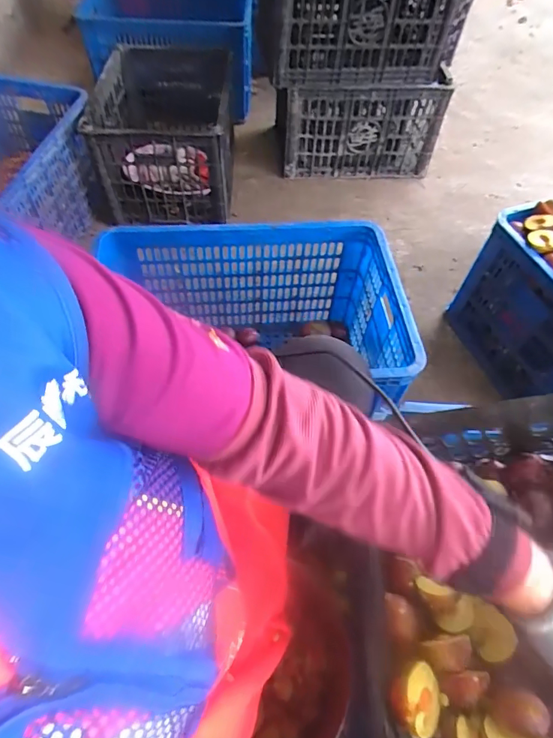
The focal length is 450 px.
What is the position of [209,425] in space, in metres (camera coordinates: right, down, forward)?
(-0.042, 0.035, 0.280)

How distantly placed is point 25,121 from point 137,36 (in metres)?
0.405

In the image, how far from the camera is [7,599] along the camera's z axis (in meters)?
0.184

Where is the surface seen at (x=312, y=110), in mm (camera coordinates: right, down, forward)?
(99, -720, 1250)

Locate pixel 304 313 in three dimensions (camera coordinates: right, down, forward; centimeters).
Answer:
(6.7, -13.0, 105.1)

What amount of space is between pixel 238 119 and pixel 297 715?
155.5 centimetres

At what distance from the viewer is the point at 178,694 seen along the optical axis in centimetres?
27.4

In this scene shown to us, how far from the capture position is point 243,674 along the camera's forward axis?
0.486 meters

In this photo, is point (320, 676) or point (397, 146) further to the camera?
point (397, 146)

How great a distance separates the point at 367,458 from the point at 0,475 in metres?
0.237

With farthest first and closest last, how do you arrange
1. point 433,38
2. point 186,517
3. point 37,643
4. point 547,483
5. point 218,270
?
1. point 433,38
2. point 218,270
3. point 547,483
4. point 186,517
5. point 37,643

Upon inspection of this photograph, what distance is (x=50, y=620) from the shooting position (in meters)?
0.201

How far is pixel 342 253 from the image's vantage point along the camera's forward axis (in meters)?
0.919

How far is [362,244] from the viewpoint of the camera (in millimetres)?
884

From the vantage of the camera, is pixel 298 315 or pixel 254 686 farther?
pixel 298 315

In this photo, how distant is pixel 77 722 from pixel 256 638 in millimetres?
344

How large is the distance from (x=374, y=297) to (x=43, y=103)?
931 millimetres

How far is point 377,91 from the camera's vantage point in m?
1.197

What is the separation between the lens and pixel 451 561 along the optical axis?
33.1cm

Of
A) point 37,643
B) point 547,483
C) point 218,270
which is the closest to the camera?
point 37,643

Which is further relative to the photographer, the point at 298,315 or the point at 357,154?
the point at 357,154

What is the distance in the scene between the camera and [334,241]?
35.03 inches

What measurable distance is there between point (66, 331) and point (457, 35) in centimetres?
125.9
